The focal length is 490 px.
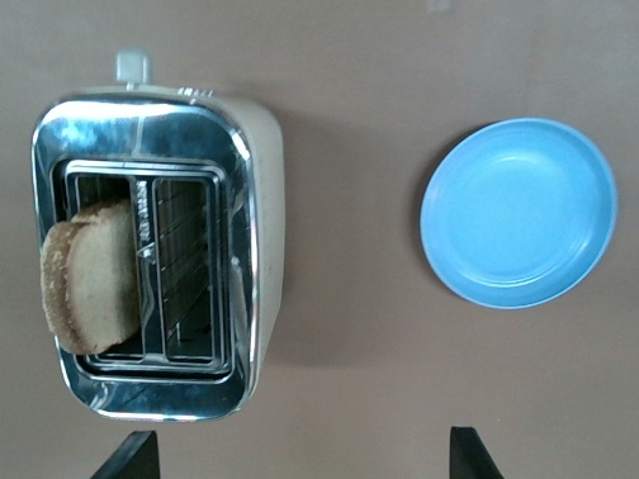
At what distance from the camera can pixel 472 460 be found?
123 millimetres

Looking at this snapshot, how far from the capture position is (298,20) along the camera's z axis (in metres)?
0.473

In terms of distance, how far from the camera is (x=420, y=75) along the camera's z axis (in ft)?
1.580

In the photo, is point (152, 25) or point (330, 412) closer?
point (152, 25)

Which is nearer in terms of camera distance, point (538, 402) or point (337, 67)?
point (337, 67)

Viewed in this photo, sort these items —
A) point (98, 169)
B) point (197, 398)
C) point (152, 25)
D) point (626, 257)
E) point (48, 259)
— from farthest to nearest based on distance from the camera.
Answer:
point (626, 257), point (152, 25), point (197, 398), point (98, 169), point (48, 259)

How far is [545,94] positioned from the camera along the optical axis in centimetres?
48.1

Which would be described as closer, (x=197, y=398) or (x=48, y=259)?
(x=48, y=259)

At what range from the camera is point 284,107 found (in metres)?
0.494

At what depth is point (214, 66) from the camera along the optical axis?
0.487 meters

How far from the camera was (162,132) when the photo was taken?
322mm

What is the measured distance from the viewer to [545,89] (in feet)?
1.576

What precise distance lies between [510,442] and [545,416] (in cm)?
5.5

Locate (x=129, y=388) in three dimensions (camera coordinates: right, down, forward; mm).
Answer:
(-145, 114, 378)

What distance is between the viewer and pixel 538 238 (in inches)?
20.13

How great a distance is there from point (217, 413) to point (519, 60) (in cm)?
42.5

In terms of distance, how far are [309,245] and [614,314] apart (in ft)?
1.163

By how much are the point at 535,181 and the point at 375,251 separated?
0.180 metres

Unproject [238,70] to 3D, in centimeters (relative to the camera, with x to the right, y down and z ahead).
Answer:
(-7.8, -16.5, 48.7)

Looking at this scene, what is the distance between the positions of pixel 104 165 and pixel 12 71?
0.840 ft

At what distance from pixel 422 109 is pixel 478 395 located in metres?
0.339

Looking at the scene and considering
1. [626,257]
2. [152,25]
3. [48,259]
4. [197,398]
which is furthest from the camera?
[626,257]

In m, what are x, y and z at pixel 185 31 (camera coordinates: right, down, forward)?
(-0.128, -0.200, 0.479)
